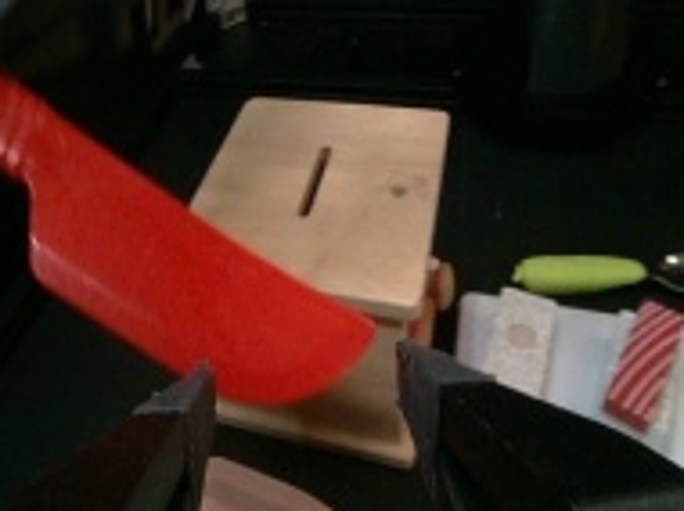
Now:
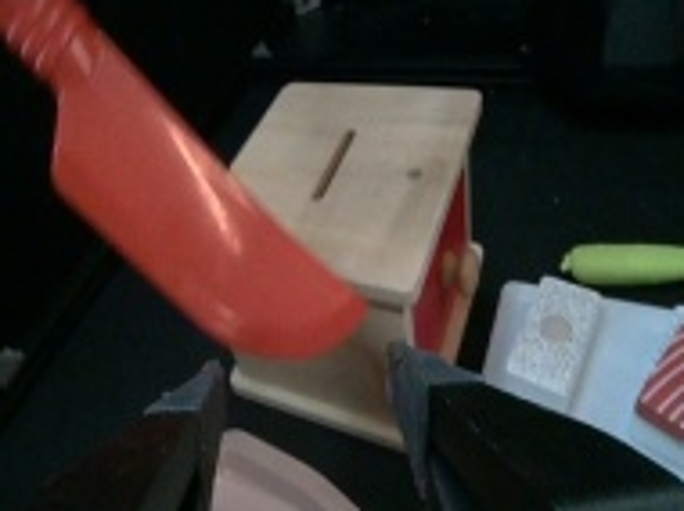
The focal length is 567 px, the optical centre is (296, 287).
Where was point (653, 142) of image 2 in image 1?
[576, 162]
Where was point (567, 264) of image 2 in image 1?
[518, 275]
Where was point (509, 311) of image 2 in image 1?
[472, 321]
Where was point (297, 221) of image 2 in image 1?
[285, 238]
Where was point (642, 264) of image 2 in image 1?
[585, 273]
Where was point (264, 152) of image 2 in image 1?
[238, 168]
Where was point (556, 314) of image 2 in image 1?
[519, 323]
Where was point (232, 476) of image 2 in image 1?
[214, 507]
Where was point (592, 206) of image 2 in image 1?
[531, 221]
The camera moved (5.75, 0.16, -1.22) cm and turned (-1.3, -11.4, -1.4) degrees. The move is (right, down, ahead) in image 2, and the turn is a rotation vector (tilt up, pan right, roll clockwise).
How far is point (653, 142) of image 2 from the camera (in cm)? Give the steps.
In image 1: (576, 162)
Lens distortion: small, but non-square pixels can throw off triangulation
Depth by eye ≈ 45.7 cm
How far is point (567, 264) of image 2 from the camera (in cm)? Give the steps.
In image 1: (518, 275)
Lens distortion: small
With the camera's turn undone = (518, 275) rotated by (1.3, 11.4, 1.4) degrees = (662, 268)
Parallax in x = 662 - 567 = 95 px
Pixels from centre = 662 - 296 = 366 px
Depth = (focal length × move right - pixels from centre × move ahead) / parallax = (567 × 5.75 - 366 × (-1.22)) / 95 = (3260.25 - (-446.52)) / 95 = 3706.77 / 95 = 39.0 cm
